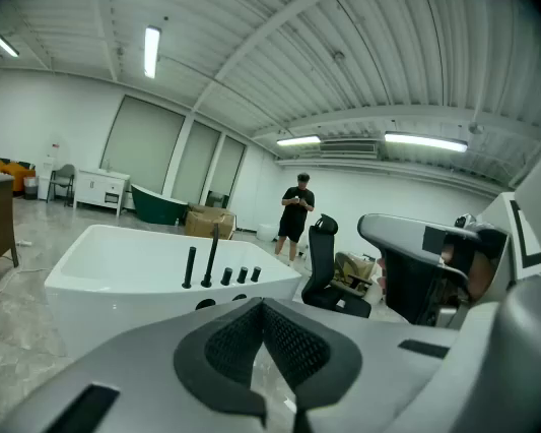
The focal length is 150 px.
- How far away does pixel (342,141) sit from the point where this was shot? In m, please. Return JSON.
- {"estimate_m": 3.00}
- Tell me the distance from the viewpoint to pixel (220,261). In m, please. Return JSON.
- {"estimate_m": 1.40}
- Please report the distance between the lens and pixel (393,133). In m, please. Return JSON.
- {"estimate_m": 1.80}
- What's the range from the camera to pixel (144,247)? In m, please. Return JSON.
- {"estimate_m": 0.96}
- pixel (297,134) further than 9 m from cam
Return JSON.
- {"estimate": false}
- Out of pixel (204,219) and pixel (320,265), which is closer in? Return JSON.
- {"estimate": "pixel (320,265)"}
